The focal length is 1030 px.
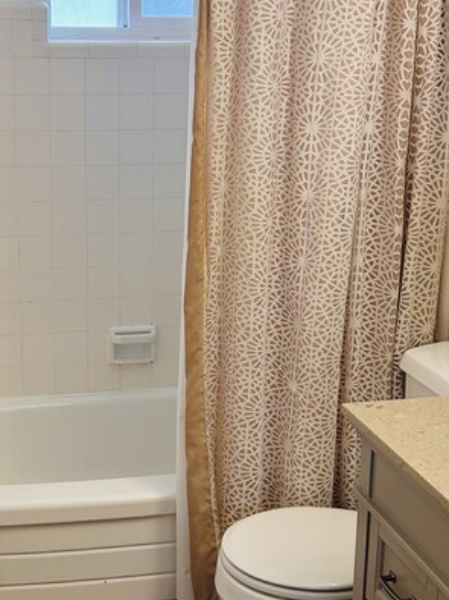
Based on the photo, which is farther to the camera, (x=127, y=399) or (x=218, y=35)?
(x=127, y=399)

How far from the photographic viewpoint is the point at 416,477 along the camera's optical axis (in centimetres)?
180

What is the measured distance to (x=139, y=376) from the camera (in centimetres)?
370

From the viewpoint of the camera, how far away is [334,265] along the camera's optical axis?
268cm

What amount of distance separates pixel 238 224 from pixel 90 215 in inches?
39.1

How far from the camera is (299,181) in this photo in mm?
2621

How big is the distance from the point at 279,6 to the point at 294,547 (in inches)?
51.1

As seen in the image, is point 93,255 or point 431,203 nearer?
point 431,203

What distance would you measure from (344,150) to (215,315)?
1.74 ft

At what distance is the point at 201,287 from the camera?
104 inches

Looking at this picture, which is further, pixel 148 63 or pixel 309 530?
pixel 148 63

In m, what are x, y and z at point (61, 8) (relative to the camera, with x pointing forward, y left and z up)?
(3.36, 0.53, 0.96)

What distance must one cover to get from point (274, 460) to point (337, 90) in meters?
1.00

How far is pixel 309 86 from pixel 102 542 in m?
1.36

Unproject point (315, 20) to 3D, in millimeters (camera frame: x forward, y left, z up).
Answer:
(2544, -221, 681)

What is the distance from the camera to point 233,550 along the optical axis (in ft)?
8.06

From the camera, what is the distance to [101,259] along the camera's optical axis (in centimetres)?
353

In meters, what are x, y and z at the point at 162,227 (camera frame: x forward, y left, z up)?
(3.57, 0.22, 0.25)

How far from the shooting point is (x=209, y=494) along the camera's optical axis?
2771mm

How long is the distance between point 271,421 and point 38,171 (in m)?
1.20

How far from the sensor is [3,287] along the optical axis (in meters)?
3.44
